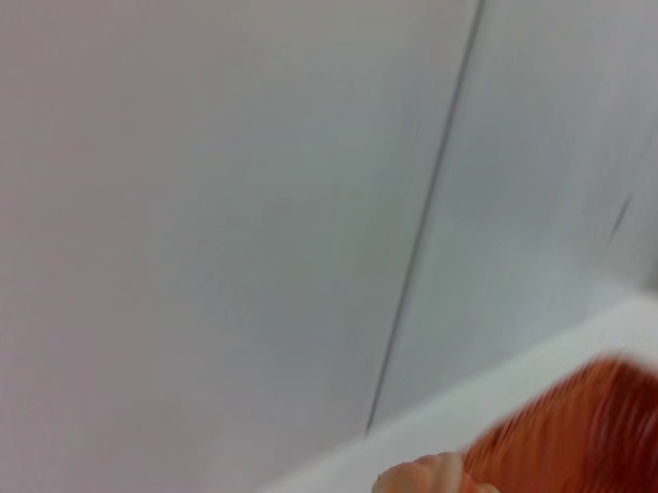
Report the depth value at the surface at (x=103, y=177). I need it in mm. around 271 millimeters
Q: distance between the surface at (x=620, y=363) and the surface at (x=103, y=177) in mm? around 389 millimeters
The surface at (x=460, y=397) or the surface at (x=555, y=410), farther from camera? the surface at (x=460, y=397)
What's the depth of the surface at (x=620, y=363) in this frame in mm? around 468 millimeters
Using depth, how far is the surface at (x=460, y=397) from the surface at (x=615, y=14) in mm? around 375 millimeters
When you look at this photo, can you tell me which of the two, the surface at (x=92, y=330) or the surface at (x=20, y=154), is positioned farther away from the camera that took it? the surface at (x=92, y=330)
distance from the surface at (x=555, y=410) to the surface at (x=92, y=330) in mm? around 307 millimeters
